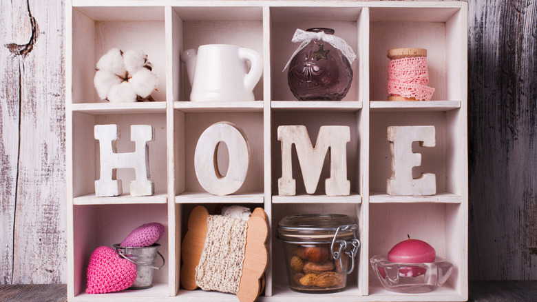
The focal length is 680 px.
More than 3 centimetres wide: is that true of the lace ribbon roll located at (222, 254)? yep
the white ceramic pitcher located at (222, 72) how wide Something like 10.3 centimetres.
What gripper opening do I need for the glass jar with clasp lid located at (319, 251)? I'd say 10.3 centimetres.
